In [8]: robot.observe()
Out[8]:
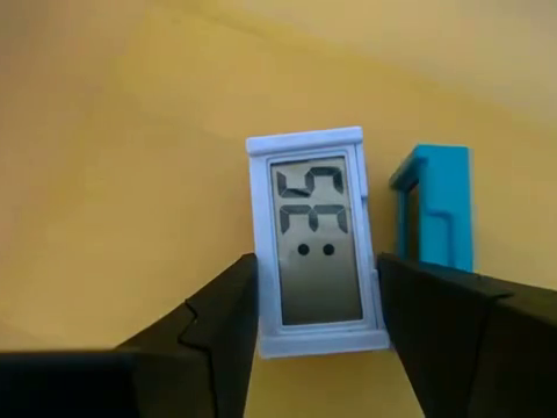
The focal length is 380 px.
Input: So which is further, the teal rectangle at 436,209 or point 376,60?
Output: point 376,60
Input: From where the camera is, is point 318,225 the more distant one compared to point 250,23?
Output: no
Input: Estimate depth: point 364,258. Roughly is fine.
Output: 10cm
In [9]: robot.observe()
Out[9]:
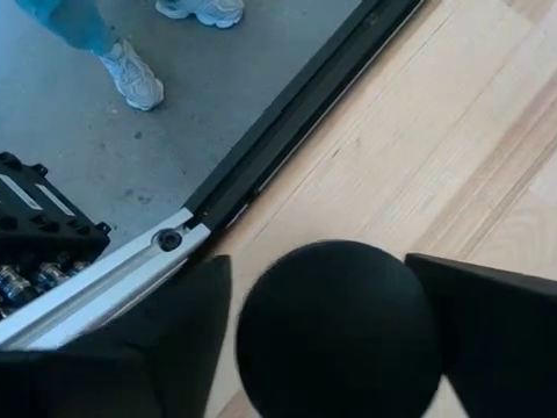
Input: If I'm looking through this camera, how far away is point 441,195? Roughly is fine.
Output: 18cm
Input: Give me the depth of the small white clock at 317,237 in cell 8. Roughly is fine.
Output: 11cm
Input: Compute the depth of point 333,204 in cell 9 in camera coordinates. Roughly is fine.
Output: 18cm
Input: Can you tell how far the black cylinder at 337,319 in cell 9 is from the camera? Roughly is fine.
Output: 8cm
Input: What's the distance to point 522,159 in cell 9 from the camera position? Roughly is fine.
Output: 18cm
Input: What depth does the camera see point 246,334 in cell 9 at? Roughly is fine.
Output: 8cm
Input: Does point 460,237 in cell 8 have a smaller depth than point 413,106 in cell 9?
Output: yes
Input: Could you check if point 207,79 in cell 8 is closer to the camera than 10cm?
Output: no
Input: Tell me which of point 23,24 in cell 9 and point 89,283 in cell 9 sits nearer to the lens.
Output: point 89,283 in cell 9
